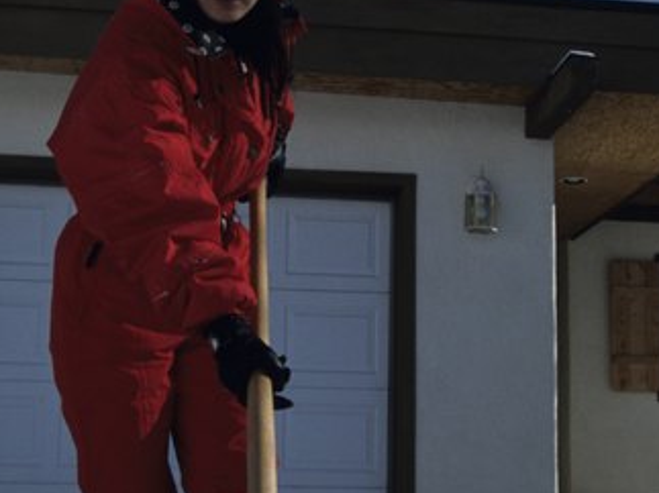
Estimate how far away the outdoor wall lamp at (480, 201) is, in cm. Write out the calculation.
Opposite edges: (481, 173), (481, 235)
True span ≈ 34.5 cm
Span in pixels = 235 - 173 = 62 px
Focal length ≈ 1510 px
Distance = focal length · true span / span in pixels = 1510 · 34.5 / 62 = 840.2 cm
